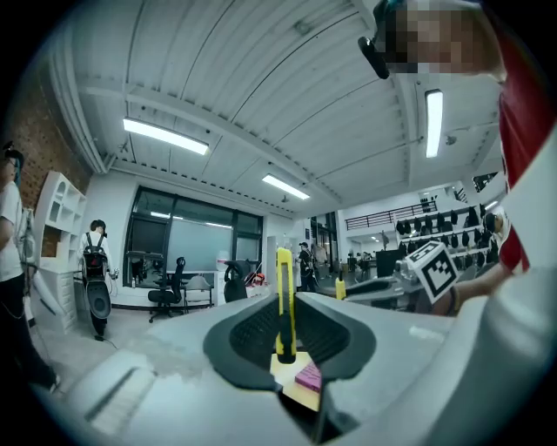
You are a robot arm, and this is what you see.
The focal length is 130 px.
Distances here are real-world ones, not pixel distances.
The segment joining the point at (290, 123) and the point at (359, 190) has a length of 2.49m.
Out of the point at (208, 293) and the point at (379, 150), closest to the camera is the point at (379, 150).
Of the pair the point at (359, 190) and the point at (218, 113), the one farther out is the point at (359, 190).
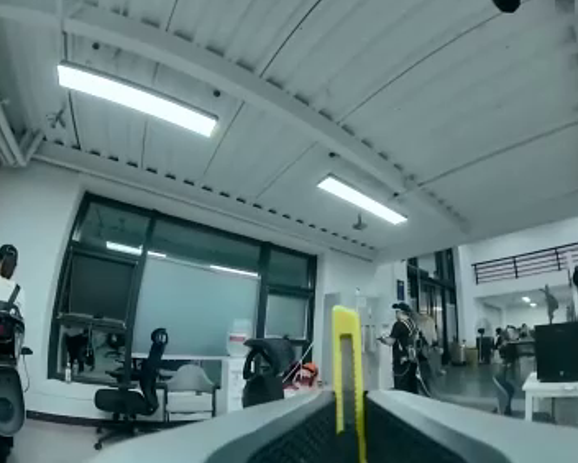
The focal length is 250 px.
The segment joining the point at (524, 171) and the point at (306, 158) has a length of 2.32m.
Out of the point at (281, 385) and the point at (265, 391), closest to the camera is the point at (265, 391).
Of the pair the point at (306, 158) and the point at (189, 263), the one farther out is the point at (189, 263).
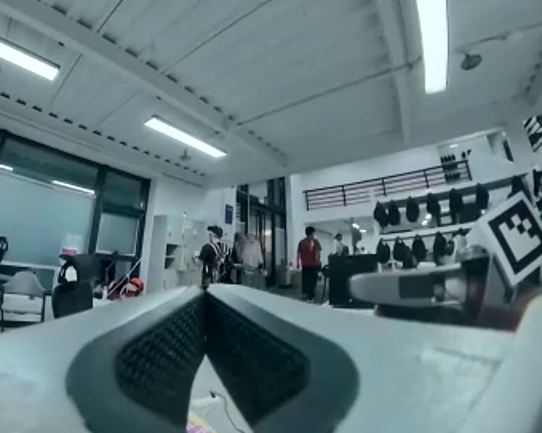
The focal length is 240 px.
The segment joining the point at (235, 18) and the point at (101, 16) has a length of 1.05m.
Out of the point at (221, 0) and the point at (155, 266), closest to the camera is the point at (221, 0).
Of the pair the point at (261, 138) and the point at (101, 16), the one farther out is the point at (261, 138).
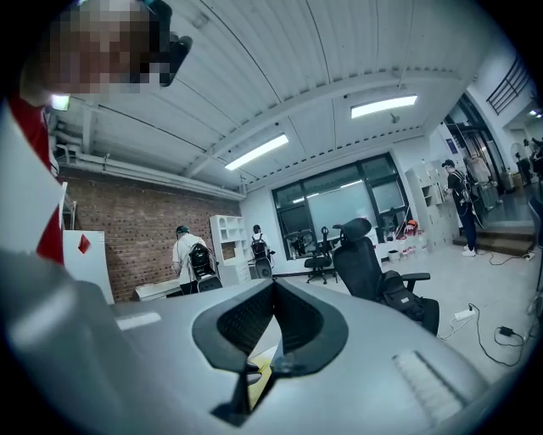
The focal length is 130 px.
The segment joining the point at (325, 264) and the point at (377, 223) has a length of 1.69m.
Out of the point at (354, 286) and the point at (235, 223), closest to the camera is the point at (354, 286).
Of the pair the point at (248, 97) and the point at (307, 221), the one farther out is the point at (307, 221).
